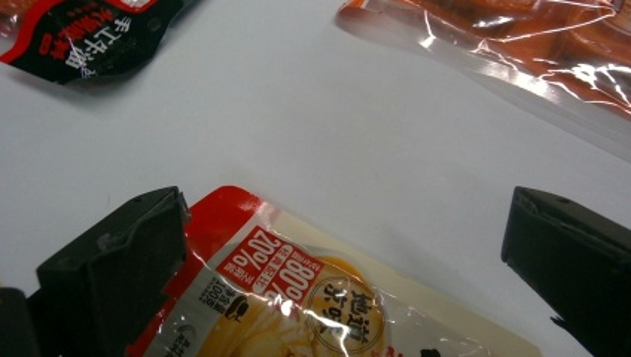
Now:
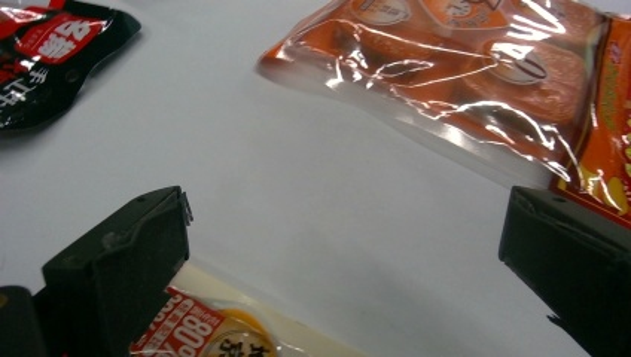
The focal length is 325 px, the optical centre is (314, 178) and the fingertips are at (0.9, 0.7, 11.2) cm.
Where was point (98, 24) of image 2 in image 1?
out of view
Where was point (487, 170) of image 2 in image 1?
[590, 134]
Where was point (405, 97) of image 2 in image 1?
[499, 53]
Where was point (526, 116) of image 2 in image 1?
out of view
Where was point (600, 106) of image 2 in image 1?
out of view
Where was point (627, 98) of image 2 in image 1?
out of view
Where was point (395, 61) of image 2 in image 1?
[491, 13]
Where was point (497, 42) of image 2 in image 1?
out of view
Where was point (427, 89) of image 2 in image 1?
[525, 44]
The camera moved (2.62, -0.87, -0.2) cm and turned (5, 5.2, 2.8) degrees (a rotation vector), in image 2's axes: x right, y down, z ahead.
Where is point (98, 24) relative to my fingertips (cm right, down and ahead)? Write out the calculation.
Same point in image 1: out of view, so can't triangulate
Estimated depth ≈ 20.3 cm
Right of the camera ≈ -13.7 cm
Down from the camera ≈ -9.7 cm
Offset = (right, down, depth) - fingertips = (-13.7, -9.7, 20.3) - (0.9, 0.7, 11.2) = (-14.6, -10.4, 9.1) cm
Is that point where the fingertips would close? no
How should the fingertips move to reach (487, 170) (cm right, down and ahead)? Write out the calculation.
Same point in image 1: (590, 134)
Lens distortion: small
Corrected for the turn = (590, 134) rotated by (-5, -5.2, -2.8) degrees = (539, 153)
Shift in x = 539 - 487 = 52 px
Pixels from centre = 539 - 314 = 225 px
Depth = (focal length · move right - pixels from centre · move ahead) / shift = (325 · 2.62 - 225 · (-0.2)) / 52 = (851.5 - (-45)) / 52 = 896.5 / 52 = 17.2 cm
Right of the camera = (x - centre x) · depth / focal length = (487 - 314) · 17.2 / 325 = 9.2 cm
Down from the camera = (y - centre y) · depth / focal length = (170 - 178) · 17.2 / 325 = -0.4 cm
Offset = (right, down, depth) - fingertips = (9.2, -0.4, 17.2) - (0.9, 0.7, 11.2) = (8.3, -1.1, 6.0) cm
Is that point where the fingertips would close? no
